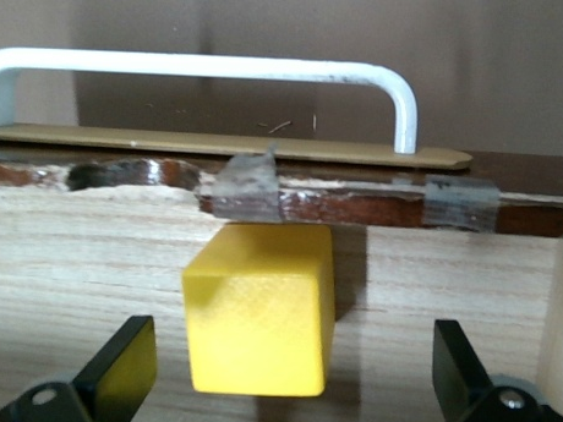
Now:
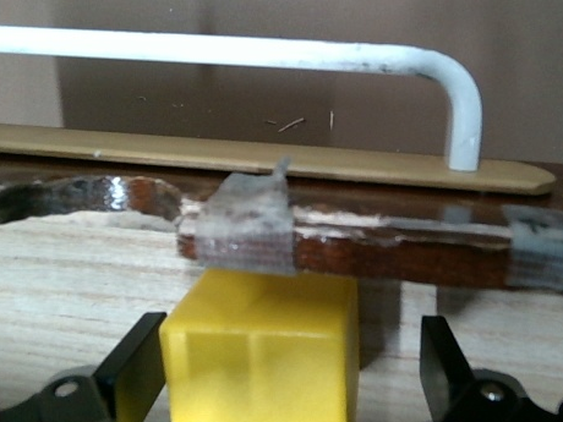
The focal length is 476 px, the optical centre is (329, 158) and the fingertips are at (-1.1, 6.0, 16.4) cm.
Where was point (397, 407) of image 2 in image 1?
[366, 351]
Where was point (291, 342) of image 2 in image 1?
[279, 281]
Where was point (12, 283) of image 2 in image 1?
[51, 256]
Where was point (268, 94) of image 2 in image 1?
[259, 100]
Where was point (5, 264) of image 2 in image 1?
[45, 240]
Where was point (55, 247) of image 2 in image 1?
[87, 225]
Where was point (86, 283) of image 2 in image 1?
[112, 254]
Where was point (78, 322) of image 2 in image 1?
[105, 287]
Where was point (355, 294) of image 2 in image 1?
[329, 254]
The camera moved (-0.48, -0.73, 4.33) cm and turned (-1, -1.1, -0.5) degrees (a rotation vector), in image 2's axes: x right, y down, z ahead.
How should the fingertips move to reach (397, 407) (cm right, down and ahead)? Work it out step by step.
Same point in image 1: (366, 351)
Lens distortion: small
Corrected for the turn = (366, 351) rotated by (1, 1.1, 0.5) degrees = (373, 342)
Disparity in y = 342 − 407 = -65 px
Pixels from centre = 342 − 158 = 184 px
Depth = (focal length × move down − pixels from centre × move ahead) / disparity = (476 × (-0.73) − 184 × 4.33) / (-65) = (-347.48 − 796.72) / (-65) = -1144.2 / (-65) = 17.6 cm
Right of the camera = (x − centre x) × depth / focal length = (397 − 329) × 17.6 / 476 = 2.5 cm
Down from the camera = (y − centre y) × depth / focal length = (407 − 158) × 17.6 / 476 = 9.2 cm
Offset = (right, down, depth) − fingertips = (2.5, 9.2, 17.6) − (-1.1, 6.0, 16.4) = (3.6, 3.2, 1.2) cm
Between the fingers? no
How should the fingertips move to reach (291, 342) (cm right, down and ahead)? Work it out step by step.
Same point in image 1: (279, 281)
Lens distortion: small
Corrected for the turn = (279, 281) rotated by (1, 1.1, 0.5) degrees = (287, 272)
Disparity in y = 272 − 342 = -70 px
Pixels from centre = 272 − 158 = 114 px
Depth = (focal length × move down − pixels from centre × move ahead) / disparity = (476 × (-0.73) − 114 × 4.33) / (-70) = (-347.48 − 493.62) / (-70) = -841.1 / (-70) = 12.0 cm
Right of the camera = (x − centre x) × depth / focal length = (291 − 329) × 12.0 / 476 = -1.0 cm
Down from the camera = (y − centre y) × depth / focal length = (342 − 158) × 12.0 / 476 = 4.6 cm
Offset = (right, down, depth) − fingertips = (-1.0, 4.6, 12.0) − (-1.1, 6.0, 16.4) = (0.1, -1.4, -4.4) cm
Between the fingers? no
